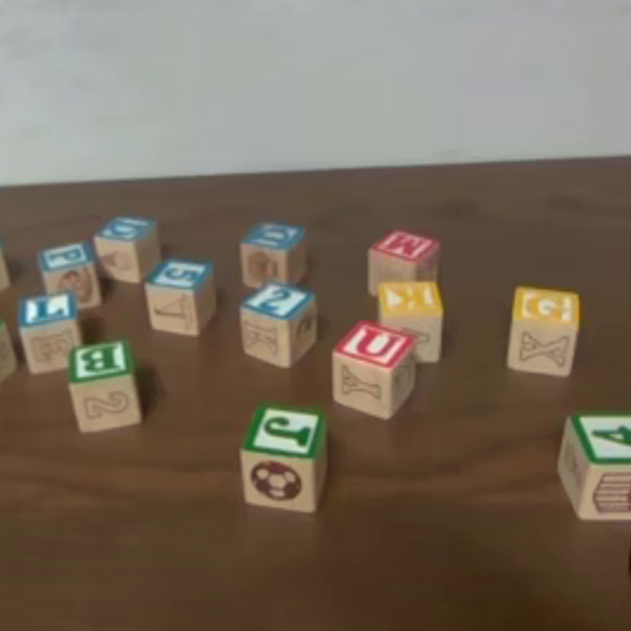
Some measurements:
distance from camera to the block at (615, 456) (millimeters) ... 291
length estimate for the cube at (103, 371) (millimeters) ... 41
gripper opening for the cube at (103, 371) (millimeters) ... 29
